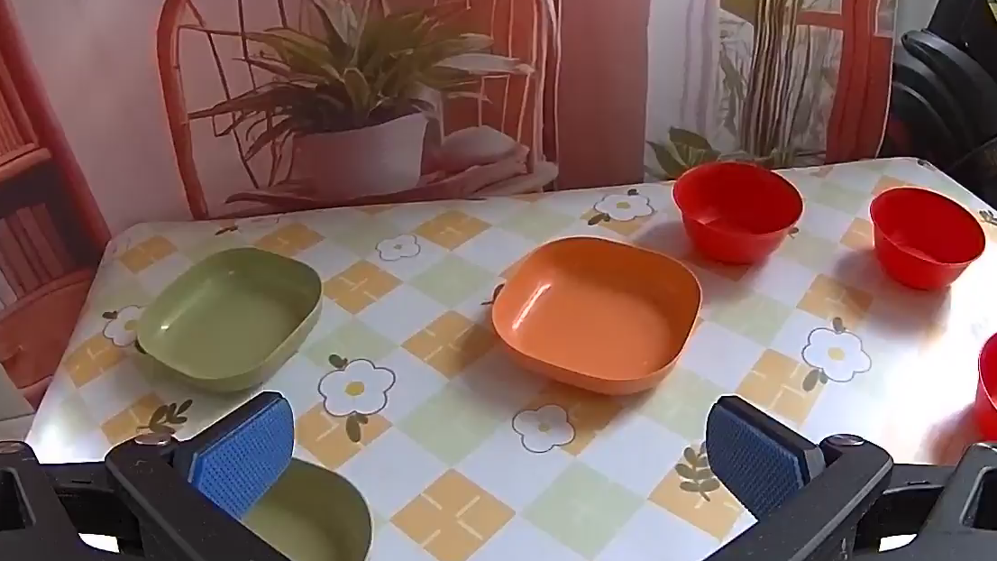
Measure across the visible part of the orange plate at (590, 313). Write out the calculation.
Real size ≈ 15.0 cm
Edges: (505, 284), (685, 340)
Size in pixels = √((685 − 505)² + (340 − 284)²) = 189 px
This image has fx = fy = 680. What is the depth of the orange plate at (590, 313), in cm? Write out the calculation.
Depth = focal length × real size ÷ size in pixels = 680 × 15.0 ÷ 189 = 54.0 cm
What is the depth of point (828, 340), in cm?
49.9
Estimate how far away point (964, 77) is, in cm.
79.6
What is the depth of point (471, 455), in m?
0.444
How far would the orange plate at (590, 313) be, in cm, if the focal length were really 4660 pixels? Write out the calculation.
Depth = focal length × real size ÷ size in pixels = 4660 × 15.0 ÷ 189 = 369.8 cm
